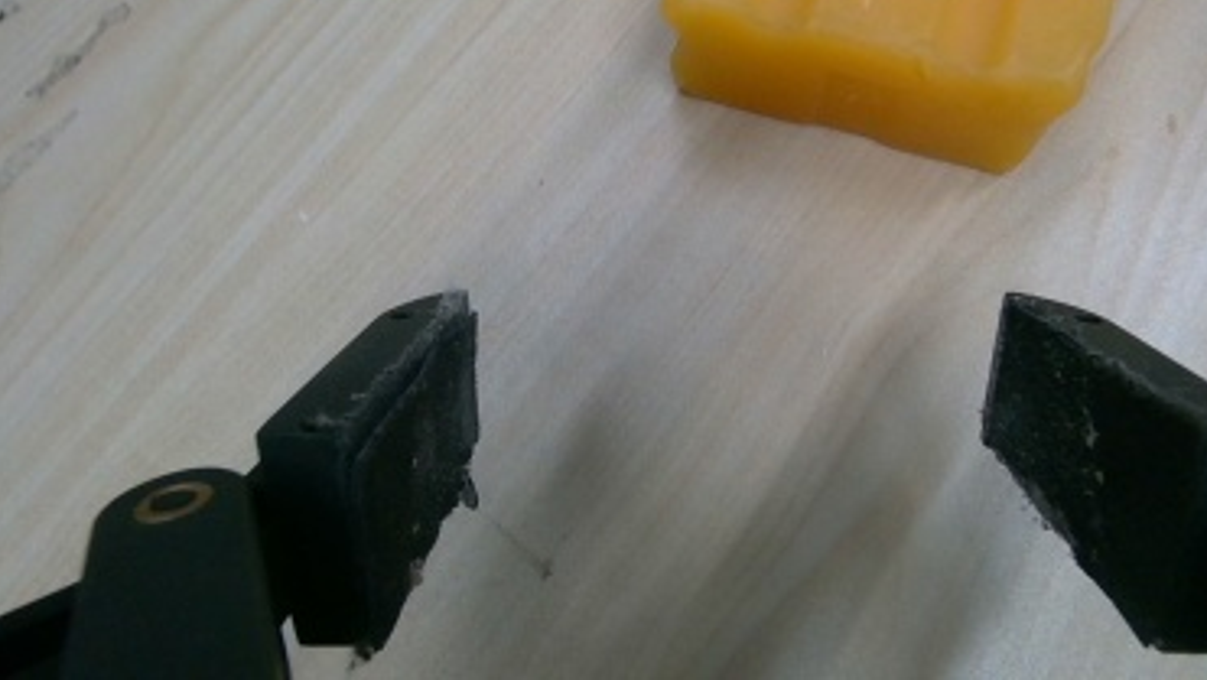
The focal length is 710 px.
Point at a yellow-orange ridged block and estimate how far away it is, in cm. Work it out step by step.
Pixel: (893, 21)
Edge pixels: (681, 35), (1101, 35)
Span in the image = 1101 − 681 = 420 px
Physical span ≈ 6.7 cm
Distance = focal length × physical span ÷ span in the image = 710 × 6.7 ÷ 420 = 11.3 cm
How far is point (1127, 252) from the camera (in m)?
0.129
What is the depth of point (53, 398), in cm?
13.6
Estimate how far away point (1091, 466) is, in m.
0.077
